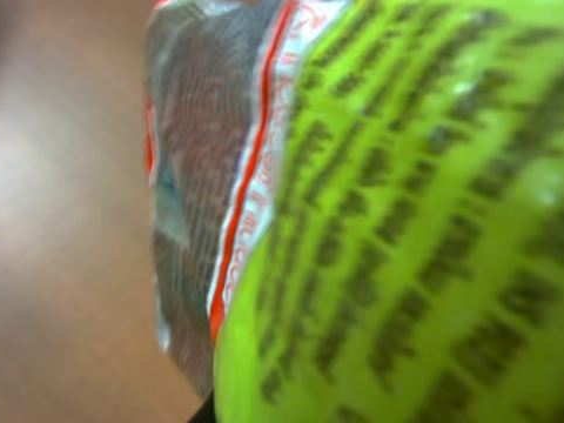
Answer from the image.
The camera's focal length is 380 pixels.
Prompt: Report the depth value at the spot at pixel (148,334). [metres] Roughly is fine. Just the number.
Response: 0.37

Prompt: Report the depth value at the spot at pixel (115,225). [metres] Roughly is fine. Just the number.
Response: 0.40

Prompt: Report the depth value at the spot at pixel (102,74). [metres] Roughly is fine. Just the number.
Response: 0.46

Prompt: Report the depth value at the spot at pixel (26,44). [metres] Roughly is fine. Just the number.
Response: 0.44

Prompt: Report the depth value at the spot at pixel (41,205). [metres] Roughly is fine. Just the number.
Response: 0.38

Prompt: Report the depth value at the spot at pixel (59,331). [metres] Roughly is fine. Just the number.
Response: 0.34

